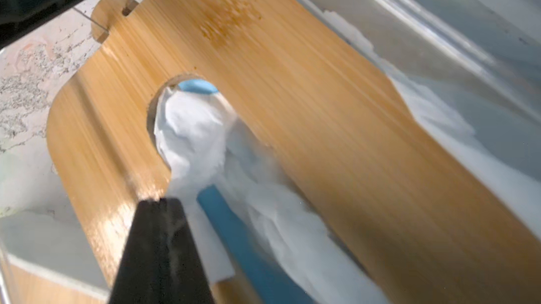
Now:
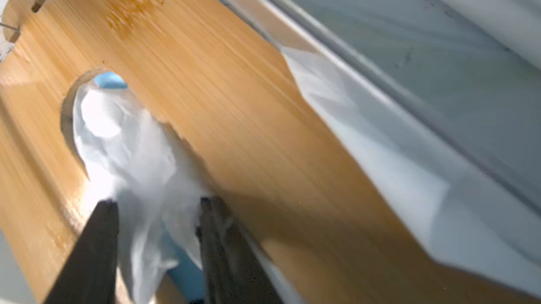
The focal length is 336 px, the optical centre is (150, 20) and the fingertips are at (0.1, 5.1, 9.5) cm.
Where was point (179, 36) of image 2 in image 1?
[276, 50]
